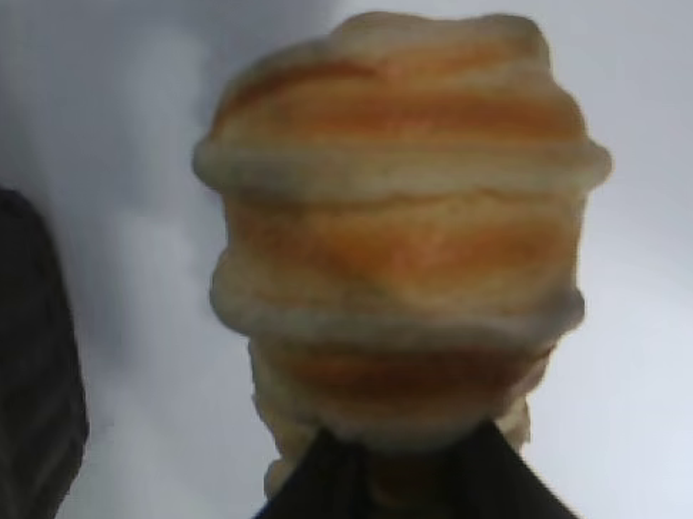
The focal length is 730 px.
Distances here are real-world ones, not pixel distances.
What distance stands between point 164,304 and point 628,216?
117 millimetres

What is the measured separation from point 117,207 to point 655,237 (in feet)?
0.434

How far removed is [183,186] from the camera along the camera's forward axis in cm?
17.5

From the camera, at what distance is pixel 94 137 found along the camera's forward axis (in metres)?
0.174

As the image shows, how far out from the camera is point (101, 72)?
17.1 cm

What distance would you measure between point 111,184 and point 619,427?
0.146 metres

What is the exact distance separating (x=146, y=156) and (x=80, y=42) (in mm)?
28

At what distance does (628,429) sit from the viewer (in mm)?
197

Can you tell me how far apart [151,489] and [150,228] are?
2.75 inches

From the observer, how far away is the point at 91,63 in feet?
0.562

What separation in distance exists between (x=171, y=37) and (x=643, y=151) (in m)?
0.113

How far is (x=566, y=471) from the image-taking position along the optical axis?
20.0 cm

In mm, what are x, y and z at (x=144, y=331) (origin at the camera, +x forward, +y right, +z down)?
(186, -50, 18)

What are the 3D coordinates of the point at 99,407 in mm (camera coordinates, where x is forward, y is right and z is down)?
(191, -63, 38)

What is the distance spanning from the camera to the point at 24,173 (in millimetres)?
177

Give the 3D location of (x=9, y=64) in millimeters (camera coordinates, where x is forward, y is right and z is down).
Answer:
(173, -76, -44)

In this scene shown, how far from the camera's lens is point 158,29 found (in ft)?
0.552

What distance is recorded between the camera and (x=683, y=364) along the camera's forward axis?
19.0 centimetres
